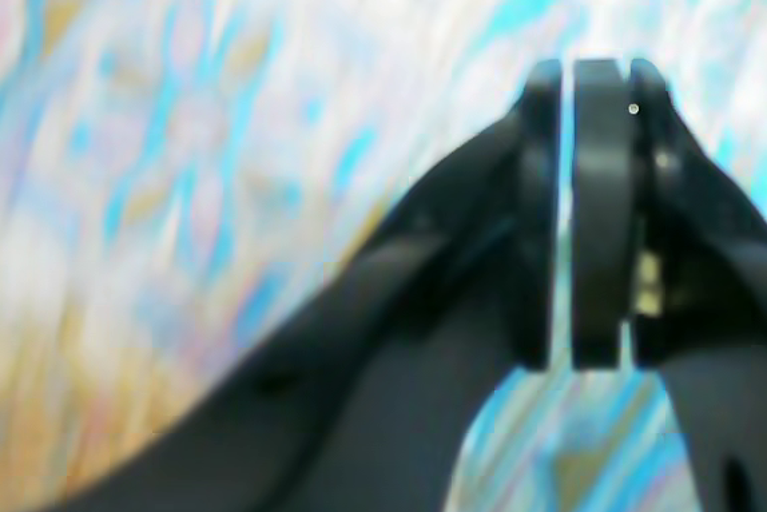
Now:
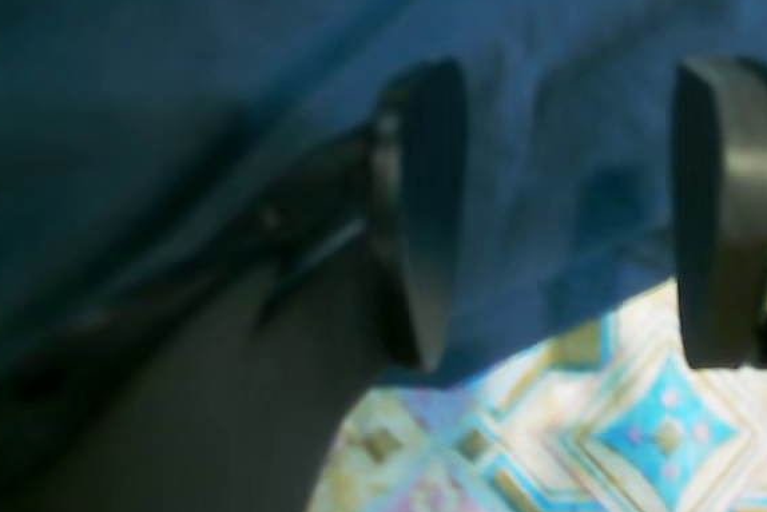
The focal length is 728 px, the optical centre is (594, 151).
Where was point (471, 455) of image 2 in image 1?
hidden
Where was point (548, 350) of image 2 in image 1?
hidden
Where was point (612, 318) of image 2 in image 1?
hidden
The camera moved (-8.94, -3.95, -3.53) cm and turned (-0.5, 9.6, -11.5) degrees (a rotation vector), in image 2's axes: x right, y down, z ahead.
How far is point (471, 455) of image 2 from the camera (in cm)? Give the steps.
In image 1: hidden, so can't triangulate
Estimated depth ≈ 19.0 cm
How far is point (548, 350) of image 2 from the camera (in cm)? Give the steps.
In image 1: hidden, so can't triangulate
Estimated depth ≈ 19.6 cm
